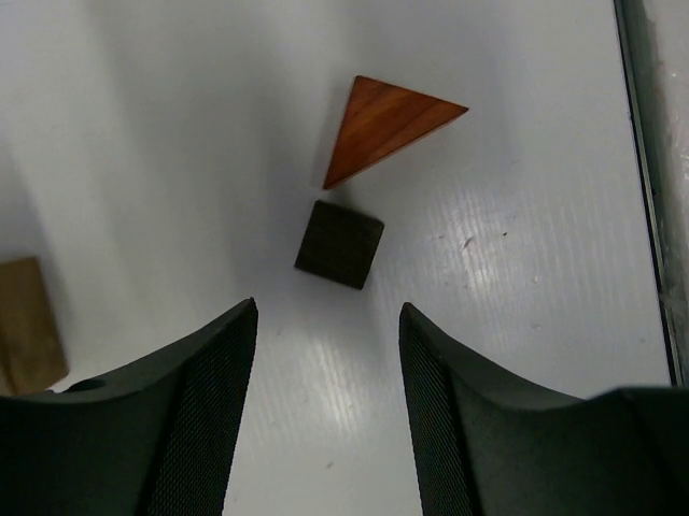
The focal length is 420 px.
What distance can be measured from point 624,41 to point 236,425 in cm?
20.5

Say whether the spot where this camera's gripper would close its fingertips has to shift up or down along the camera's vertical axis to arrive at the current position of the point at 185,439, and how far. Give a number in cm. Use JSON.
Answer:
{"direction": "down", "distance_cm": 1.9}

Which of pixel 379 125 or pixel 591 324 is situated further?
pixel 591 324

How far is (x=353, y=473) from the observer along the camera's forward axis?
20.4 centimetres

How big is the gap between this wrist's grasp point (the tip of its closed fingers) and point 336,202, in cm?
5.4

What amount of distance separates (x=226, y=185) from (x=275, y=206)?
23 mm

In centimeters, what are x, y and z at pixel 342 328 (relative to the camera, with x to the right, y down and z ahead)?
(0.0, 3.1, 19.2)

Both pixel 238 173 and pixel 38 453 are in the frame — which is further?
pixel 238 173

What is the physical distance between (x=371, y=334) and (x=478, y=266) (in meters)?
0.057

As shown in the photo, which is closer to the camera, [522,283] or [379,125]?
[379,125]

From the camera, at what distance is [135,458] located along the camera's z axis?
6.5 centimetres

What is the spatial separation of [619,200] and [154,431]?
0.193m

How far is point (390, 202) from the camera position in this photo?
0.597ft

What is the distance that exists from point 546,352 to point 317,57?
0.537 ft

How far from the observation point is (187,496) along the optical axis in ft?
0.284

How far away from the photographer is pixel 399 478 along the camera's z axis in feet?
0.669

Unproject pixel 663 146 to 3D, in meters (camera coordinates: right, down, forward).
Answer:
(0.133, -0.047, 0.173)

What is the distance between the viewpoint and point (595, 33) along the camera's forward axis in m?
0.168

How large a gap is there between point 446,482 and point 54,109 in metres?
0.206

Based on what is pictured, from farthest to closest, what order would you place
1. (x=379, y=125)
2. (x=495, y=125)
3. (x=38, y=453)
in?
(x=495, y=125), (x=379, y=125), (x=38, y=453)

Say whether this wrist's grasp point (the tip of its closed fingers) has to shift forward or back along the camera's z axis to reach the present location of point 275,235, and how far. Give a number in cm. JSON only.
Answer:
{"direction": "forward", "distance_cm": 3.7}

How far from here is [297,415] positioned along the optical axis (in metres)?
0.200

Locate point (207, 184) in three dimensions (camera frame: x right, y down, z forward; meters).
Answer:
(-0.059, -0.033, 0.183)

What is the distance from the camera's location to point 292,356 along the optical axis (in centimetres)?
19.5

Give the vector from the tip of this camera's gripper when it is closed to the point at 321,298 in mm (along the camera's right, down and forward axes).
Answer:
(-4, -1, 41)

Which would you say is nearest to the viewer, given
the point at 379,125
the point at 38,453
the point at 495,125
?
the point at 38,453

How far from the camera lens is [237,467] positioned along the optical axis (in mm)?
206
